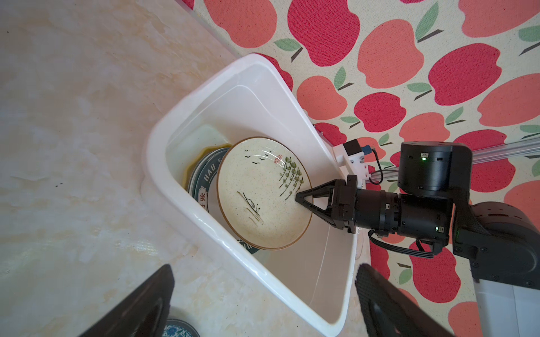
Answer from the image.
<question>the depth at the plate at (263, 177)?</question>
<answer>About 31.0cm.</answer>
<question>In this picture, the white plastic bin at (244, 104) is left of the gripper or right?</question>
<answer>Left.</answer>
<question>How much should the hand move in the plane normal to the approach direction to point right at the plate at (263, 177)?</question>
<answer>Left 0.5cm, then down 6.9cm.</answer>
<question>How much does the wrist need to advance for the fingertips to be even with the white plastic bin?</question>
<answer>About 27.0cm.</answer>
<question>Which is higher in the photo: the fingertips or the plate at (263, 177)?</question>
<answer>The plate at (263, 177).</answer>
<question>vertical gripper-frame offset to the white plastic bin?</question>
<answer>Up 2.9cm.</answer>
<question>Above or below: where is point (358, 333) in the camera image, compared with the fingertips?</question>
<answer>Below.</answer>
